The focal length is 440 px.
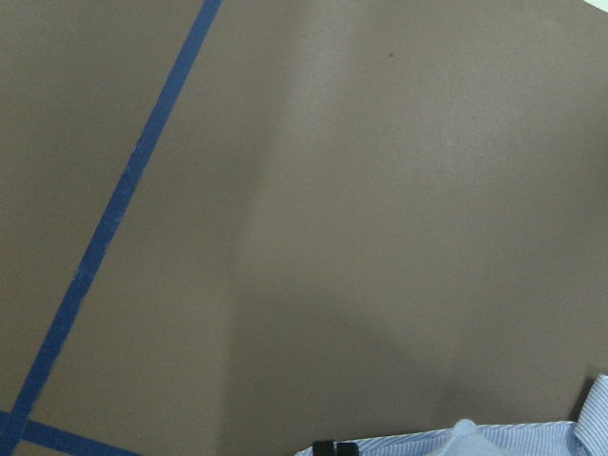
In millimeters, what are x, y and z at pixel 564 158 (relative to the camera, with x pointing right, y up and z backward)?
(186, 52, -315)

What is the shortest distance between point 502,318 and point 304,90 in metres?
0.195

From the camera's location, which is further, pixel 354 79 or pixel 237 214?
pixel 354 79

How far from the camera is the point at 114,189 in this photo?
0.251m

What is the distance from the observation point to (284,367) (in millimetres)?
253

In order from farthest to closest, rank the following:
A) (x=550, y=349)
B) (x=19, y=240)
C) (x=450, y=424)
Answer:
(x=550, y=349), (x=450, y=424), (x=19, y=240)

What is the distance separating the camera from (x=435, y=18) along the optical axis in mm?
313

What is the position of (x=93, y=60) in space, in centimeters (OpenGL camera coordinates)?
(-12.5, 10.1, -26.1)

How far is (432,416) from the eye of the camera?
0.265m

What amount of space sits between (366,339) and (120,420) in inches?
5.60

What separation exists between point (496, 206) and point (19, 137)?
29.5 centimetres

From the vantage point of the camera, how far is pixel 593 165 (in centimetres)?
31.9

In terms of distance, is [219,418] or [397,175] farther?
[397,175]

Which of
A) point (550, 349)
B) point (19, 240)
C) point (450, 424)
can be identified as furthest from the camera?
point (550, 349)

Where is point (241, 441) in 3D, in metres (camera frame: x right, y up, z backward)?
(-0.034, -0.116, -0.242)

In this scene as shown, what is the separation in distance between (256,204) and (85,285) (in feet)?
0.343

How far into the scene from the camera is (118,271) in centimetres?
24.4

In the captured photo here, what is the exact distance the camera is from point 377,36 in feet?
0.990

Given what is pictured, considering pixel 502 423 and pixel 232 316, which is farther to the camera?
pixel 502 423

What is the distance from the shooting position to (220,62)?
27.6 cm

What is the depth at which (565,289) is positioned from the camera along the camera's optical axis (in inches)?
11.73

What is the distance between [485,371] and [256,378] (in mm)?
143

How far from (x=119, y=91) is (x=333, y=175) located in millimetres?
138
